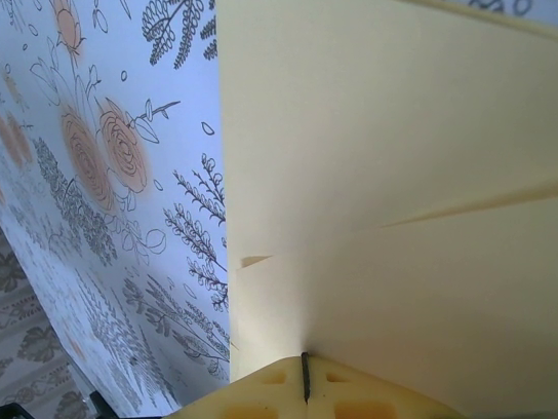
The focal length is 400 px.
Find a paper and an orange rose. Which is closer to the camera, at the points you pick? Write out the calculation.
Paper: pixel (492, 311), depth ≈ 5.6 cm
Orange rose: pixel (80, 144), depth ≈ 15.1 cm
Comparison: 5.6 < 15.1
Closer: paper
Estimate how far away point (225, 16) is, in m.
0.067
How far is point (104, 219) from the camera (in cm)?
16.8
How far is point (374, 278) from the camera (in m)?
0.069
